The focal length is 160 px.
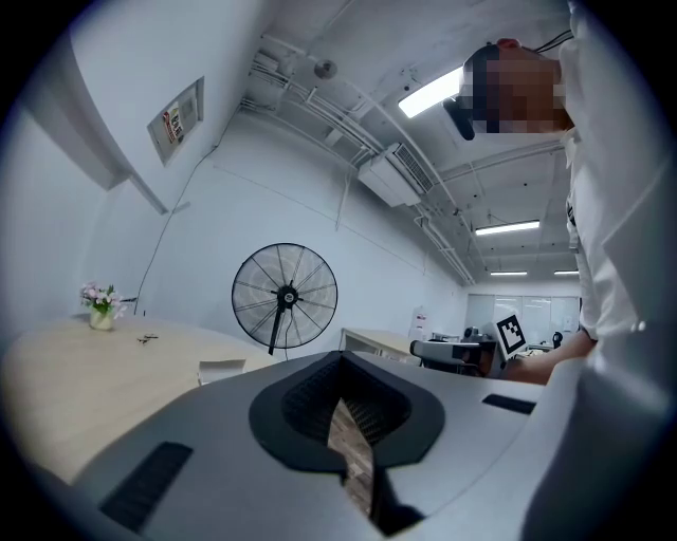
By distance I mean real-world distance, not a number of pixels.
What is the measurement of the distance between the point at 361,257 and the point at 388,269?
695mm

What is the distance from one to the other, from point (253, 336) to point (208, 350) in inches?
19.55

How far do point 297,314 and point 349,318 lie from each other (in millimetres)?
1232

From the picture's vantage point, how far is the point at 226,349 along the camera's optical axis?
64.0 centimetres

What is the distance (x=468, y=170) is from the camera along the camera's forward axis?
1883 mm

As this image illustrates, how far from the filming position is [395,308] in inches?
114.32

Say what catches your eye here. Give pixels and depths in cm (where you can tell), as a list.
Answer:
- notice (175, 123)
- tall black pedestal fan (282, 296): 116.2 cm

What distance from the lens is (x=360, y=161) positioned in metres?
2.189

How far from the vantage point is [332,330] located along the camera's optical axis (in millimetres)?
2117

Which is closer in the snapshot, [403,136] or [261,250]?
[261,250]

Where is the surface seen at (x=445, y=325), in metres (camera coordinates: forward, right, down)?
(4.483, 3.501, 1.816)

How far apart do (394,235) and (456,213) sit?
118.7 cm

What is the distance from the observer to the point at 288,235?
1.797 m

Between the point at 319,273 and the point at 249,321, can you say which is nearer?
the point at 249,321

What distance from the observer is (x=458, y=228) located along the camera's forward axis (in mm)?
3619

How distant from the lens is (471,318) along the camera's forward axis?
4.836 m

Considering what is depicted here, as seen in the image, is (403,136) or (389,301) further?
(389,301)

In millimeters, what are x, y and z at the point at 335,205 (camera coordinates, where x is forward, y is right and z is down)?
(2187, -39, -936)
